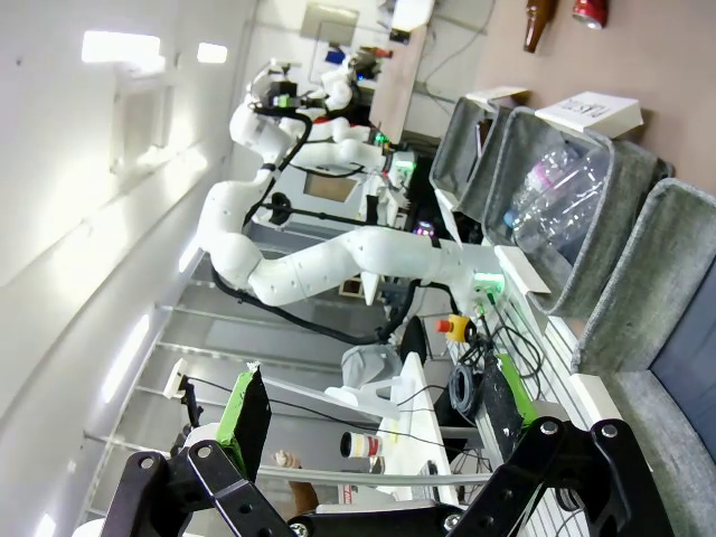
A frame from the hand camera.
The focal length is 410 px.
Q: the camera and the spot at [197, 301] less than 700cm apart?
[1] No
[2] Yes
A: 2
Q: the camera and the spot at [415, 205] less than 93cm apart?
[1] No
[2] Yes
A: 1
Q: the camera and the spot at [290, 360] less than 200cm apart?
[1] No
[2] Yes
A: 1
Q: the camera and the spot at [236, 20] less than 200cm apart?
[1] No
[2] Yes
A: 1
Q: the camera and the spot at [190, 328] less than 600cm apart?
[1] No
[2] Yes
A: 2
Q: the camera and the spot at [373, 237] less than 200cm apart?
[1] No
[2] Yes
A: 2
